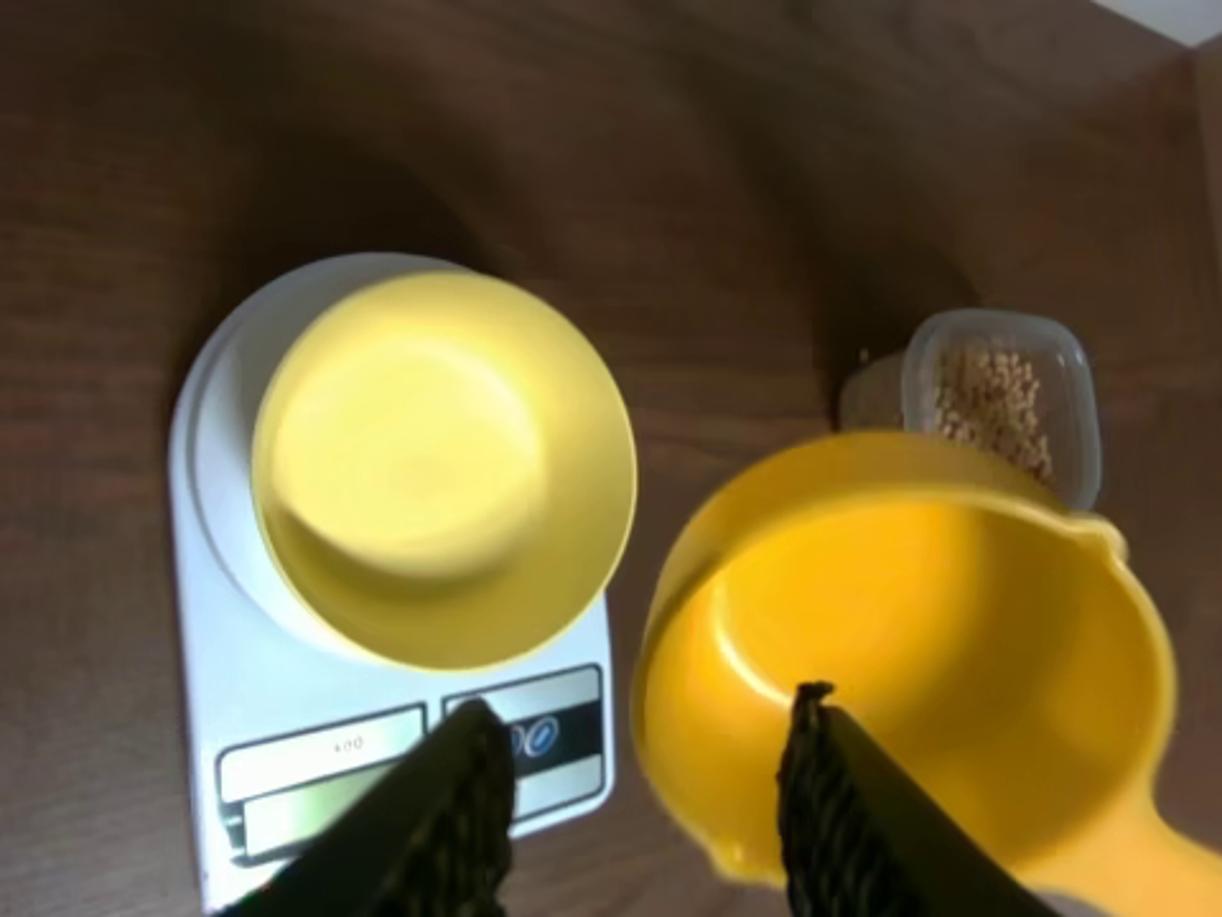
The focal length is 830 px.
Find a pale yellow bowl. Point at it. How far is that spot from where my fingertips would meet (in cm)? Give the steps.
Where the fingertips would meet: pixel (647, 752), depth ~ 9.5 cm
Pale yellow bowl: pixel (441, 434), depth ~ 28.5 cm
Forward = object depth - fingertip depth = 28.5 - 9.5 = 19.0 cm
Right of the fingertips ~ -7.3 cm
Down from the fingertips ~ -4.2 cm
Straight-line distance = sqrt(forward**2 + right**2 + down**2) = sqrt(19.0**2 + (-7.3)**2 + (-4.2)**2) = 20.8 cm
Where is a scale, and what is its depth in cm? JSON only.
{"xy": [306, 714], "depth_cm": 27.0}
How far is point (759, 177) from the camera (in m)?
0.444
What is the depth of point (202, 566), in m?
0.254
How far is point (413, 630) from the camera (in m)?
0.254
